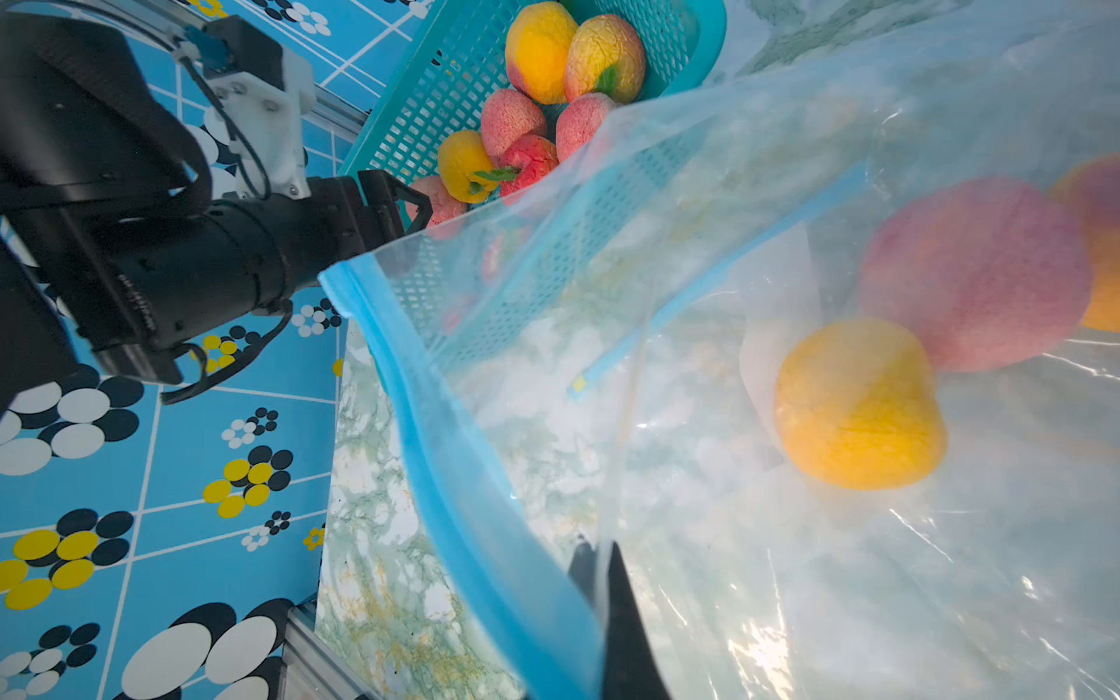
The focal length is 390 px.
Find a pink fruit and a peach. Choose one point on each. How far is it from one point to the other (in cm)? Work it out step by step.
Pink fruit: at (511, 112), depth ≈ 35.2 cm
Peach: at (604, 69), depth ≈ 30.5 cm
Gap across the image ≈ 8.1 cm
Depth gap = 35.2 - 30.5 = 4.7 cm
Distance = sqrt(gap across the image^2 + depth gap^2) = sqrt(8.1^2 + 4.7^2) = 9.4 cm
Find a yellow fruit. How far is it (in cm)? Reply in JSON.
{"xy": [542, 30], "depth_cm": 33.2}
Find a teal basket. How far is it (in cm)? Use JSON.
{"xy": [452, 71], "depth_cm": 39.1}
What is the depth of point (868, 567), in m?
0.235
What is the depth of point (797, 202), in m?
0.278
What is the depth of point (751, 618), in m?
0.265
